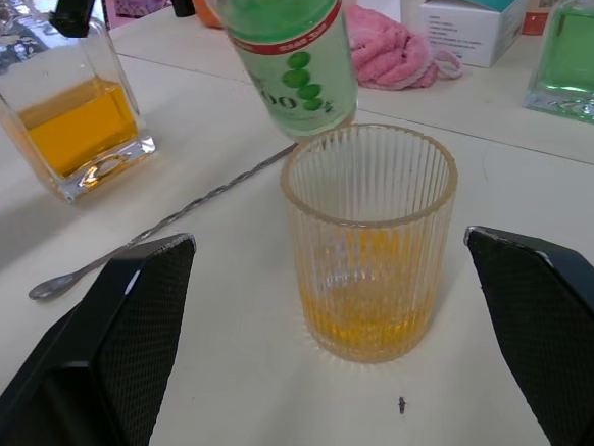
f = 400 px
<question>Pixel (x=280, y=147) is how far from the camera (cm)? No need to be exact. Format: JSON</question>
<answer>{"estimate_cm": 34}</answer>
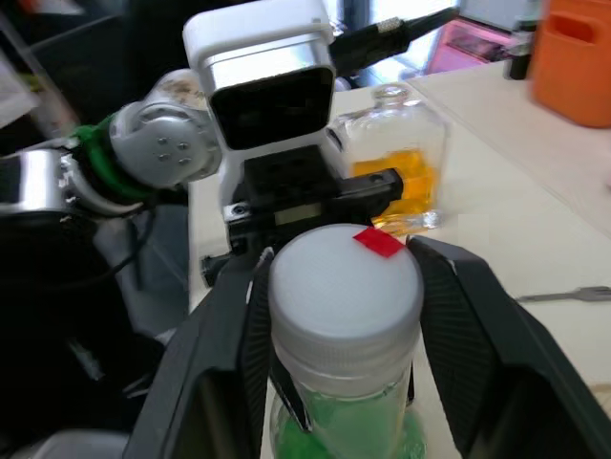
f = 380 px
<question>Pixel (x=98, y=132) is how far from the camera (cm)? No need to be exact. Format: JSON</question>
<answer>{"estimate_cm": 23}</answer>
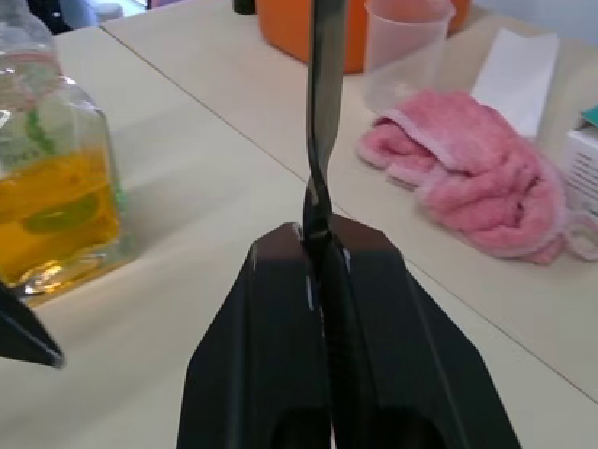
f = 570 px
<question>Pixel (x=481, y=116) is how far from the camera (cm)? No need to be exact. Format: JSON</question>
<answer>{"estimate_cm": 43}</answer>
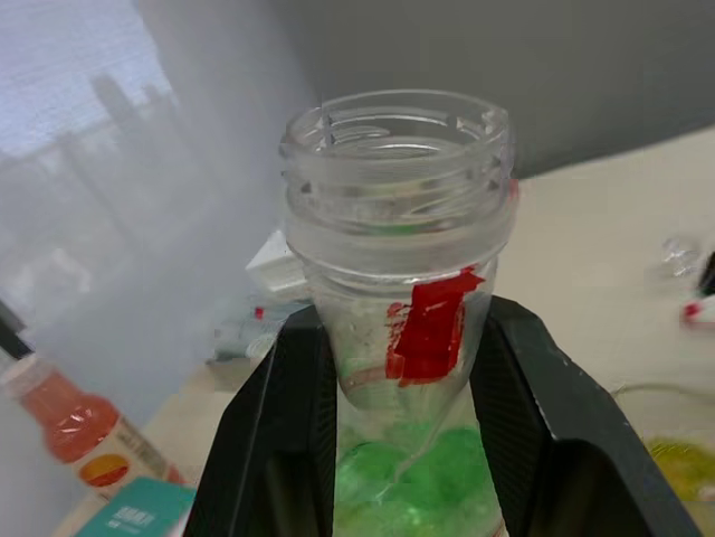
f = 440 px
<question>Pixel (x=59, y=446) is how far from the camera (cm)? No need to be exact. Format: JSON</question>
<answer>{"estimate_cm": 38}</answer>
